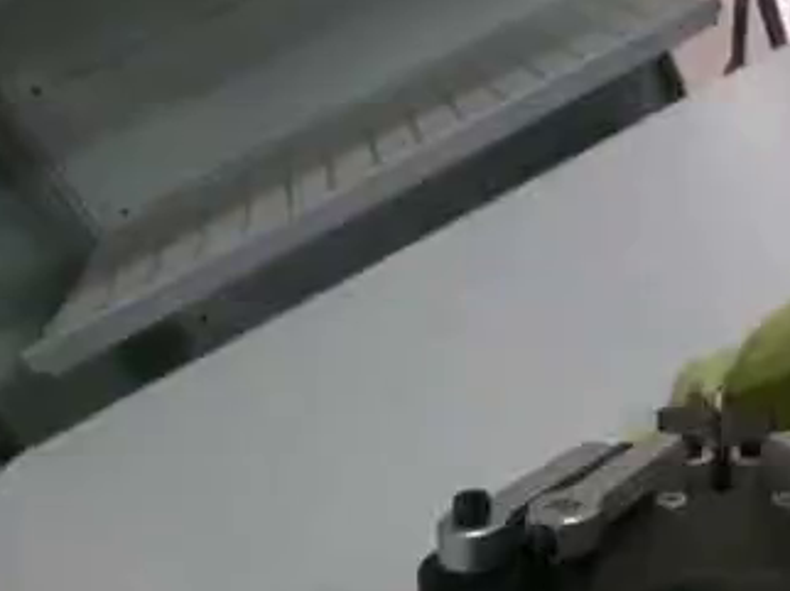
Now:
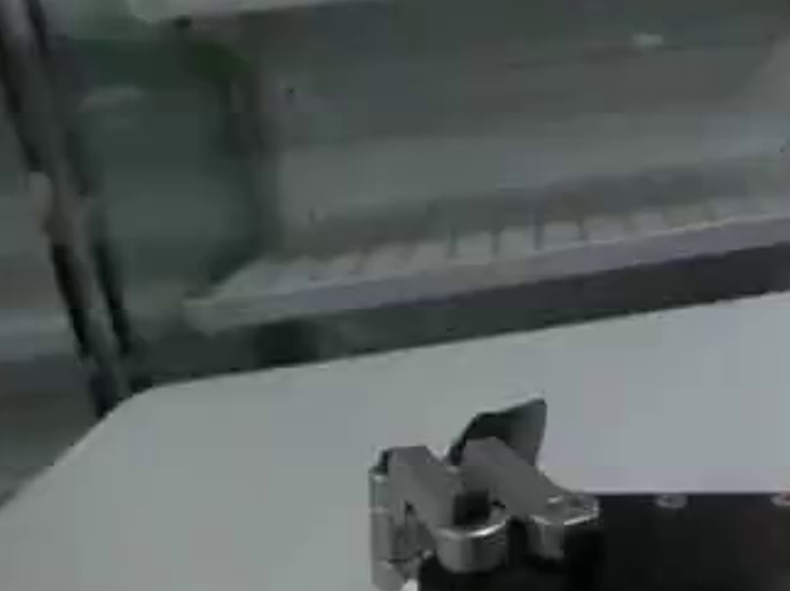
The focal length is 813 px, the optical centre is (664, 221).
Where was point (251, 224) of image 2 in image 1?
[60, 244]
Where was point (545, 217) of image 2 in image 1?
[374, 130]
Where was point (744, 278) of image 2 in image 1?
[594, 121]
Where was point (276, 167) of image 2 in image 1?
[59, 176]
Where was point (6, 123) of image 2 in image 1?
out of view
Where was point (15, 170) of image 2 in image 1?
out of view
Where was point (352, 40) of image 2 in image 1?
[80, 9]
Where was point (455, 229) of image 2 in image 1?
[285, 174]
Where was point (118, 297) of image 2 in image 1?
out of view
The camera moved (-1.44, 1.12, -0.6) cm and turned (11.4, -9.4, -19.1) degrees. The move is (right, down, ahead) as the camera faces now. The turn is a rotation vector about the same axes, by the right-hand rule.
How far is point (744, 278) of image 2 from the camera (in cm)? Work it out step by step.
In image 1: (594, 121)
Lens distortion: small
With the camera's turn undone = (594, 121) rotated by (-11.4, 9.4, 19.1) degrees = (735, 286)
Parallax in x = 735 - 744 = -9 px, too small to triangulate
Depth by eye ≈ 140.3 cm
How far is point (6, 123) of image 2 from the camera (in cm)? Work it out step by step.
In image 1: out of view, so can't triangulate
Depth by eye ≈ 120.0 cm
